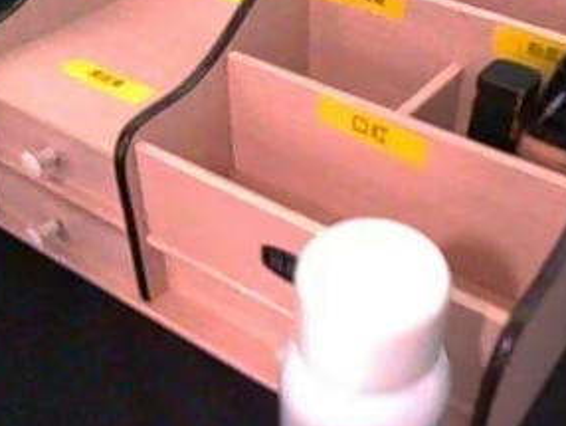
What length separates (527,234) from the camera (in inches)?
11.02

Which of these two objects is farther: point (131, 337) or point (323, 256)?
point (131, 337)

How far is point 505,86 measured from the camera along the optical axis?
0.910 feet

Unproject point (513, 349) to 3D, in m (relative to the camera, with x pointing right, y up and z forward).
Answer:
(0.069, -0.041, 0.225)

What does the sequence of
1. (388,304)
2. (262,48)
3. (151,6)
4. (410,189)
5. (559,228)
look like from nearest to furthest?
(388,304) → (559,228) → (410,189) → (262,48) → (151,6)

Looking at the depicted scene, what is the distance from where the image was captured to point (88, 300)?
1.208ft

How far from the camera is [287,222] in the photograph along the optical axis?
27.3cm

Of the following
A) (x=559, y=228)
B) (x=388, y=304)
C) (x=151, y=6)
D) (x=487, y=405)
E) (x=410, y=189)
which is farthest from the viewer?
(x=151, y=6)

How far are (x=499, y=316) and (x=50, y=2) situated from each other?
270mm

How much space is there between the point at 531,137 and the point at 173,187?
136 millimetres

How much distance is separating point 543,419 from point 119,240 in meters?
0.196

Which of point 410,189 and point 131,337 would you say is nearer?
point 410,189

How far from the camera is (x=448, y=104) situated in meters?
0.331

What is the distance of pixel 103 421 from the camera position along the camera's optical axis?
12.49 inches

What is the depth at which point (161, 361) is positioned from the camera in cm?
34.0

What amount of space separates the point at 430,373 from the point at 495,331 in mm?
61

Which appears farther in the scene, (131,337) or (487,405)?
(131,337)

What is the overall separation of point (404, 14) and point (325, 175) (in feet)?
0.255

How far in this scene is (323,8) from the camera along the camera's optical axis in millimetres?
364

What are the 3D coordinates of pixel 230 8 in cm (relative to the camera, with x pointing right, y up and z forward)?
(-2.6, 10.6, 41.2)

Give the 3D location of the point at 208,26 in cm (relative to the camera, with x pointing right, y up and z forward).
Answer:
(-3.6, 9.3, 39.9)

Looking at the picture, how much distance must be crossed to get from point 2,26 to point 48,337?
0.145 m

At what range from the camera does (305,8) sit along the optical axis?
36.5 cm
